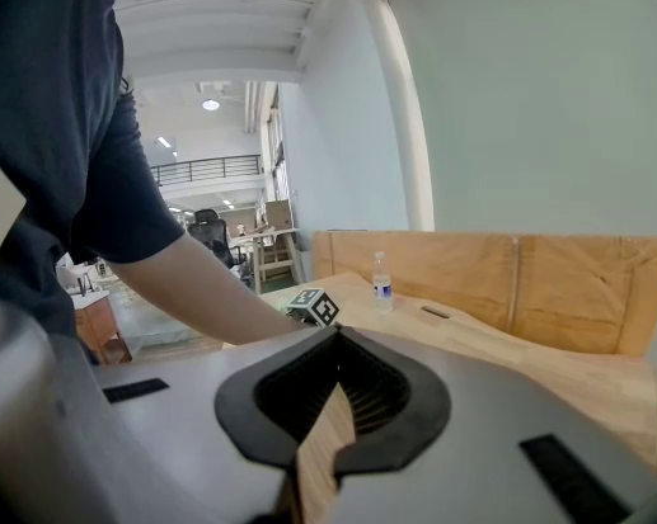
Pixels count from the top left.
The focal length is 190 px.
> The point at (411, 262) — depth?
approximately 77.4 cm
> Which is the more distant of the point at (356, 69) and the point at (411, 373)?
the point at (356, 69)
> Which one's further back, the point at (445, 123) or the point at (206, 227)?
the point at (206, 227)
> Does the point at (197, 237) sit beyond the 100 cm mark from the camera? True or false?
true
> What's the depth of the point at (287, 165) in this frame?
approximately 268.1 cm
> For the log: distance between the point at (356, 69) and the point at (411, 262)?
approximately 113.9 cm
